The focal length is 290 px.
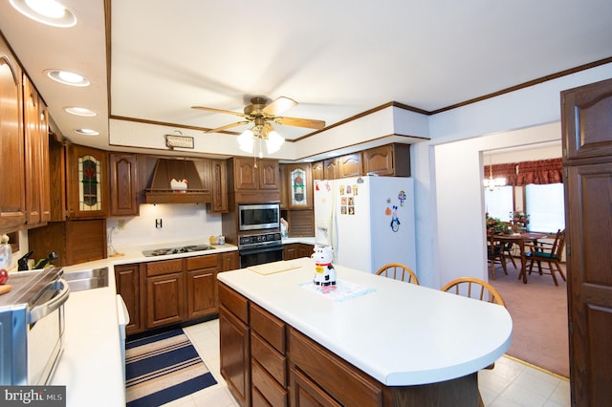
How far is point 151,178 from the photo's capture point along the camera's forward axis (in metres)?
3.57

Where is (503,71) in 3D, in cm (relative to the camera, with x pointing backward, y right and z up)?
(-224, 154, 103)

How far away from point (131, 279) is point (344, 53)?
10.1 feet

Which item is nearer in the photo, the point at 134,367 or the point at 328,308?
the point at 328,308

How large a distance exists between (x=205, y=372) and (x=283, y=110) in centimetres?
234

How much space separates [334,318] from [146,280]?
8.84 ft

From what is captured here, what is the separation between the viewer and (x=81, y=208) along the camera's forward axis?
3.03 meters

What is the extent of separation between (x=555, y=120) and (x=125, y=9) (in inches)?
121

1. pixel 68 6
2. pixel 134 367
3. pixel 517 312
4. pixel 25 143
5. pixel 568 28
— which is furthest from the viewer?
pixel 517 312

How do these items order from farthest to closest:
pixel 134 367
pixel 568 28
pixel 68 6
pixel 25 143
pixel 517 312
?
1. pixel 517 312
2. pixel 134 367
3. pixel 568 28
4. pixel 25 143
5. pixel 68 6

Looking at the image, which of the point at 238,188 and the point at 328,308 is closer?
the point at 328,308

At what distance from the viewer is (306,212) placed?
15.2ft

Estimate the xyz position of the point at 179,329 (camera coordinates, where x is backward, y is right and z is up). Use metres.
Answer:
(-3.44, -1.52, -1.51)

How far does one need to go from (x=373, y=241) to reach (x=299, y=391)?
183cm

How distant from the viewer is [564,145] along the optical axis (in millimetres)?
1881

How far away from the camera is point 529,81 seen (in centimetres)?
244

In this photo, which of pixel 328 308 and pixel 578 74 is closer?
pixel 328 308

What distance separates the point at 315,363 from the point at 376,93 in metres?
2.27

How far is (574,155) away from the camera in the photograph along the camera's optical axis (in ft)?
5.92

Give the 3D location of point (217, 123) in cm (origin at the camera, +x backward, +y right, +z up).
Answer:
(-340, -105, 95)

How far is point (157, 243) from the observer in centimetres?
380

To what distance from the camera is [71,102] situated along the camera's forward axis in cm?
185

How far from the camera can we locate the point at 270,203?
164 inches
